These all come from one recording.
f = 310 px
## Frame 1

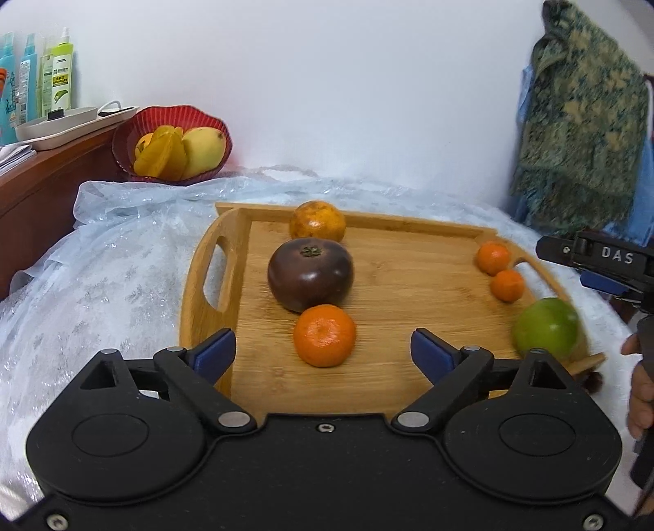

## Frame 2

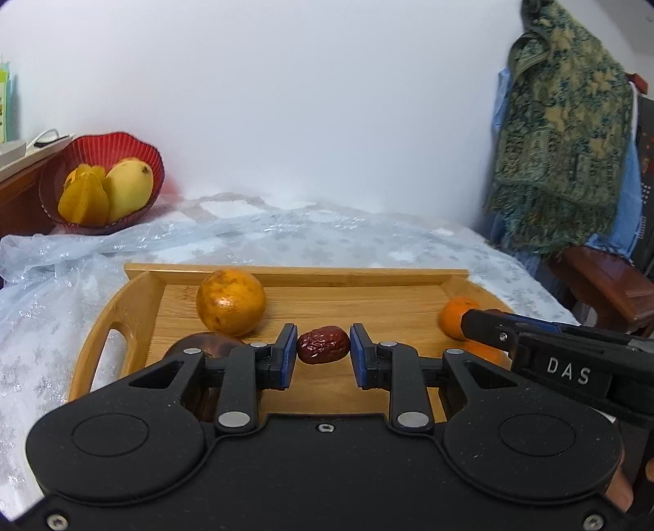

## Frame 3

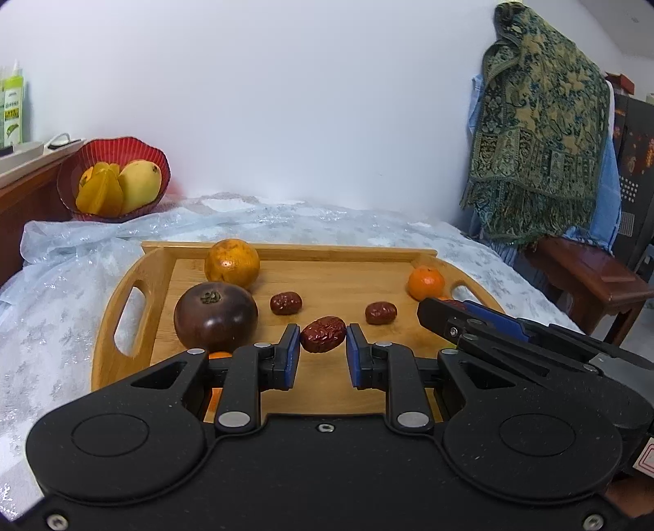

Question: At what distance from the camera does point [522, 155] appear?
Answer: 591 mm

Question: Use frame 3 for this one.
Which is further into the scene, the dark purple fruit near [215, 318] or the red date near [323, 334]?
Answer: the dark purple fruit

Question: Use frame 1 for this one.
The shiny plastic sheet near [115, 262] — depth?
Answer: 263 mm

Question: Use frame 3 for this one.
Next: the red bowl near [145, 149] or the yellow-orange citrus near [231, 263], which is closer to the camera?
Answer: the yellow-orange citrus

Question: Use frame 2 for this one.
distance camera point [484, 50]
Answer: 505 mm

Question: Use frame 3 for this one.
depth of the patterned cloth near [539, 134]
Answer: 614 mm

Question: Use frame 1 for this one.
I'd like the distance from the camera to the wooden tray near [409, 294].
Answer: 276 mm

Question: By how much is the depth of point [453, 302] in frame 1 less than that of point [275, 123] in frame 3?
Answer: 326 mm

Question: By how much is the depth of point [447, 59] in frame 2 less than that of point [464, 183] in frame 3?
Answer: 258 mm

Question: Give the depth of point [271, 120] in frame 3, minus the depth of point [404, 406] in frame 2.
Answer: 530 mm

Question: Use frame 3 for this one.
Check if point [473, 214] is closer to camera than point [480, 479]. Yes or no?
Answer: no

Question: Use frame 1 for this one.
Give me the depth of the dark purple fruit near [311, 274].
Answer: 215 mm

